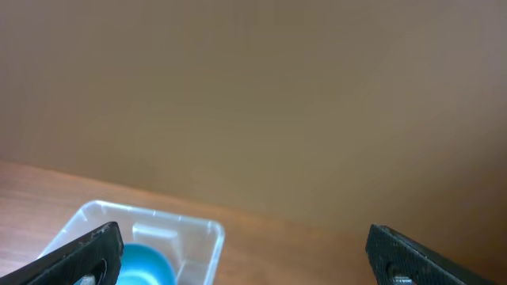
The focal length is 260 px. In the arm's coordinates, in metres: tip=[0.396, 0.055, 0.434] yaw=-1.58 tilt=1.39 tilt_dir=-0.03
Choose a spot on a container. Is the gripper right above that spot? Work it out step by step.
Container: pixel (185, 237)
Spot straight below the gripper: below the image
Gap right in the image ~ -0.095 m
Gap up in the image ~ 0.238 m
Image right, in the arm's axes = (cos(yaw), sin(yaw)) = (cos(-1.58), sin(-1.58)) = (-0.009, -1.000)
Image up, in the arm's axes = (-sin(yaw), cos(yaw)) = (1.000, -0.009)
Move = gap right * image right + gap up * image up = -0.095 * (-0.009, -1.000) + 0.238 * (1.000, -0.009) = (0.239, 0.093) m
Target = tip + move = (0.396, 0.055) + (0.239, 0.093) = (0.635, 0.148) m
Length of the move = sqrt(0.239**2 + 0.093**2) = 0.256 m
Lined up (within 0.02 m)? 0.256 >= 0.02, so no
